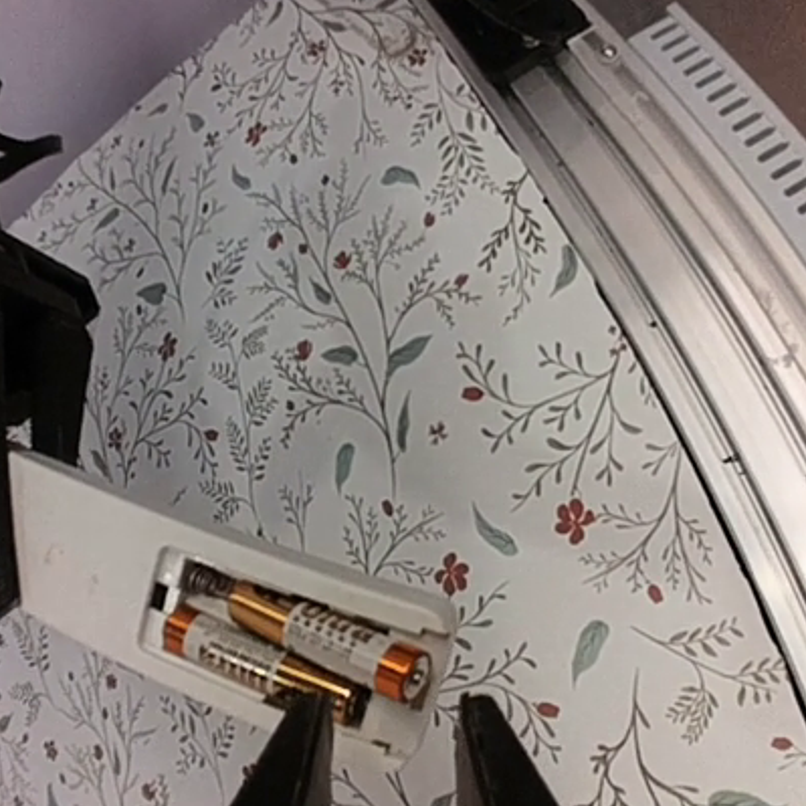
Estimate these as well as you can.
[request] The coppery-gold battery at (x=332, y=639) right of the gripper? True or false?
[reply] false
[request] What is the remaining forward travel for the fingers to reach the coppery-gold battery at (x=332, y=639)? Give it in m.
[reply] approximately 0.026 m
